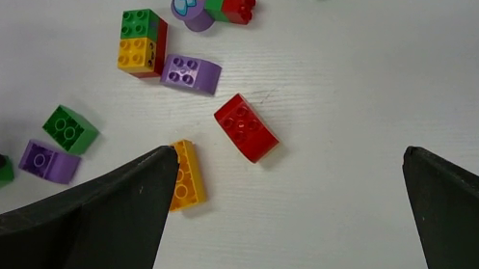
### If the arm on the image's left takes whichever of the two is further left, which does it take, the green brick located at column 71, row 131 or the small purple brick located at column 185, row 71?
the green brick

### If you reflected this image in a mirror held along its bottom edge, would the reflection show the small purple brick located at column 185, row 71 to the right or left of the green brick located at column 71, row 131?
right

